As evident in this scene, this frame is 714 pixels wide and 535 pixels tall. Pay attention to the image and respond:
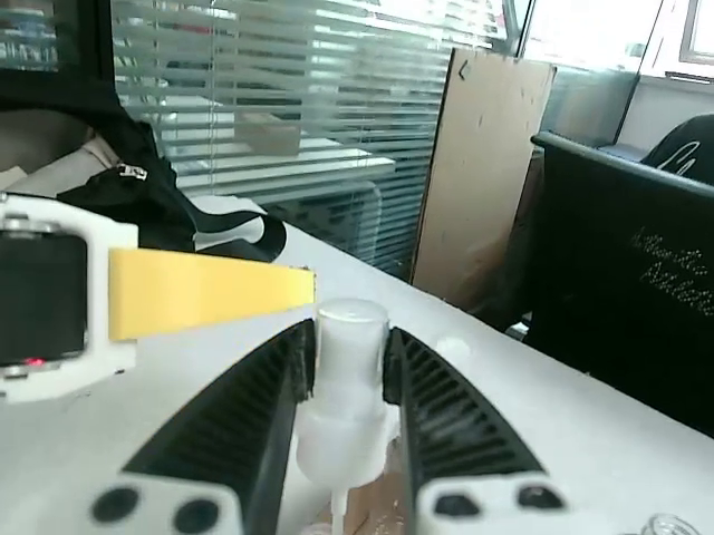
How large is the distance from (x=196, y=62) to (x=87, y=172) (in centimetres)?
37.8

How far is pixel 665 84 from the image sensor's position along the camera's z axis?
2.241 m

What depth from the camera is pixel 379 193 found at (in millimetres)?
1241

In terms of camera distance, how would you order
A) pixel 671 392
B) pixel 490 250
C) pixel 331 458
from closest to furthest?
pixel 331 458 → pixel 671 392 → pixel 490 250

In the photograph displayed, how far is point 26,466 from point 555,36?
5.690 feet

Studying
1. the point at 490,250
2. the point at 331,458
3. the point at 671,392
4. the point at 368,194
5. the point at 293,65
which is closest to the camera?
the point at 331,458

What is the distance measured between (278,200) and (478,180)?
2.178 feet

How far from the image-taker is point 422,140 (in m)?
1.287

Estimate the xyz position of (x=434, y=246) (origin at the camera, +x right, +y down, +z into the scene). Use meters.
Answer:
(0.191, -0.059, 1.407)

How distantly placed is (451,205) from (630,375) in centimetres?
83.6

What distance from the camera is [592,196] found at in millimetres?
535

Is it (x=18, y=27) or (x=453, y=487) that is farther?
(x=18, y=27)

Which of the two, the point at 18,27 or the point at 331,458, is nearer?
the point at 331,458

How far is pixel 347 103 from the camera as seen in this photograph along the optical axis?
1.048m

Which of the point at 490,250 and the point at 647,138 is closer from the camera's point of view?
the point at 490,250

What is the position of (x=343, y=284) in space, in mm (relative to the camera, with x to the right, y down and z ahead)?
(-28, 20, 590)

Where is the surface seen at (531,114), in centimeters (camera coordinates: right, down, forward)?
(49.9, -46.5, 152.4)

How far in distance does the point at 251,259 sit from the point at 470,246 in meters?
1.065

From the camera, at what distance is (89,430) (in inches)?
13.54

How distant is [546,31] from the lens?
1538 mm

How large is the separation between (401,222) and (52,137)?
95.9cm

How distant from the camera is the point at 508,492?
0.255ft

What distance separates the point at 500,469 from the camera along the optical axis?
86 mm
